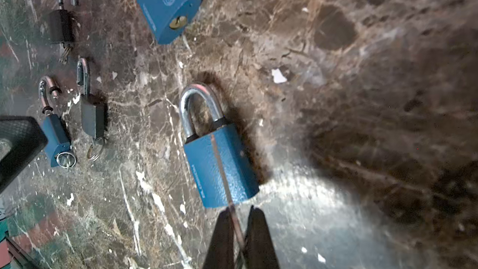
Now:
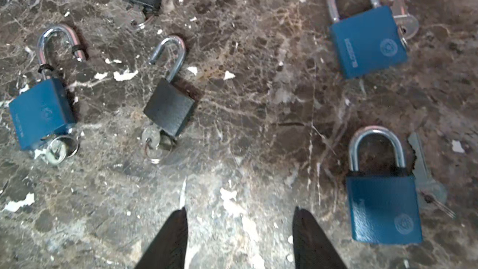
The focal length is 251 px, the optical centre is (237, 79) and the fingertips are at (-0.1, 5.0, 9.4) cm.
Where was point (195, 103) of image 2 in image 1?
[103, 107]
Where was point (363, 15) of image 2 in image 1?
out of view
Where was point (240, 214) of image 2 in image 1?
[150, 190]
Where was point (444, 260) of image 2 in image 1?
[298, 217]
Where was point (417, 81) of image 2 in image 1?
[224, 13]
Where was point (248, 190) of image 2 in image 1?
[148, 169]
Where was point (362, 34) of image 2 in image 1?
out of view
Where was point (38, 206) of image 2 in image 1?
[76, 201]
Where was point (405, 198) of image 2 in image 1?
[222, 154]
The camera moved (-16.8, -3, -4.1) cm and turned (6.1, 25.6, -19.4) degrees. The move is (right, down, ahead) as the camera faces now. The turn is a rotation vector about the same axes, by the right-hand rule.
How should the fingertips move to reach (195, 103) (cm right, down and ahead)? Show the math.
Match in image 1: (103, 107)
Lens distortion: small
Corrected for the turn = (103, 107) rotated by (-6.1, -25.6, 19.4) degrees = (-114, 59)
Shift in x = -114 - 195 = -309 px
Pixels from centre = -114 - 237 = -351 px
Depth = (focal length * move right - pixels from centre * move ahead) / shift = (251 * (-16.8) - (-351) * (-4.1)) / (-309) = (-4216.8 - 1439.1) / (-309) = -5655.9 / (-309) = 18.3 cm
Right of the camera ~ -3.1 cm
Down from the camera ~ 1.6 cm
Offset = (right, down, depth) - fingertips = (-3.1, 1.6, 18.3) - (-0.1, 5.0, 9.4) = (-3.0, -3.4, 8.9) cm
Between the fingers? no
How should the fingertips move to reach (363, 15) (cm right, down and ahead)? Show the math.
Match in image 1: out of view, so can't triangulate
Depth ~ 15.6 cm
Right of the camera ~ 7.9 cm
Down from the camera ~ -3.8 cm
Offset = (right, down, depth) - fingertips = (7.9, -3.8, 15.6) - (-0.1, 5.0, 9.4) = (8.0, -8.8, 6.2) cm
Between the fingers? no
